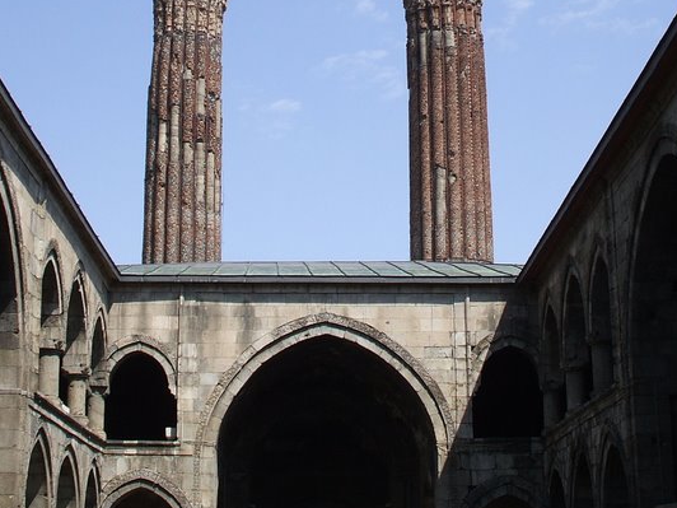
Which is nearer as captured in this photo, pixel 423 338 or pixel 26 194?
pixel 26 194

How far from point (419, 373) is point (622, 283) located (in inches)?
296

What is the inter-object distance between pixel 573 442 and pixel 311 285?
230 inches

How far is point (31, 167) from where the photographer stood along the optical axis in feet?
59.6

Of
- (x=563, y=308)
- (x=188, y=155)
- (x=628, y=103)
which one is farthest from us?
(x=188, y=155)

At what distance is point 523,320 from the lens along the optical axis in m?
24.9

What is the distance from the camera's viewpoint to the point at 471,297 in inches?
980

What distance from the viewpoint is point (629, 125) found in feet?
54.5

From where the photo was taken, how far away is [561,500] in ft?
75.6

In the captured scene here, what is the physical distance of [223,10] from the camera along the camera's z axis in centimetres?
3460

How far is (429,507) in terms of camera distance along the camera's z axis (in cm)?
2758

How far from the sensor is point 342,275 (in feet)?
81.7

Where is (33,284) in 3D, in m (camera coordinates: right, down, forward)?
(-3.86, 0.38, 18.05)

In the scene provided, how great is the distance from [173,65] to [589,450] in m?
16.9

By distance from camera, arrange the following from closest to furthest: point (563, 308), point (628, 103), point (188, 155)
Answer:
point (628, 103) < point (563, 308) < point (188, 155)

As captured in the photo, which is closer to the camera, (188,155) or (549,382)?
(549,382)

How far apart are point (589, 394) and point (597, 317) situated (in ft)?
10.2

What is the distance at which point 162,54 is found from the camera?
109 ft

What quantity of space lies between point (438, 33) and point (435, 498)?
12977 mm

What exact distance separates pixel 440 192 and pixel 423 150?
1.13 m

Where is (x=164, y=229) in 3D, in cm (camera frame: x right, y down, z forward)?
(-394, -55, 3228)

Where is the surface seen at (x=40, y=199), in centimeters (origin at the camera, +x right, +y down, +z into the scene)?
(-392, -72, 1866)

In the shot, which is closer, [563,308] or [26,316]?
[26,316]
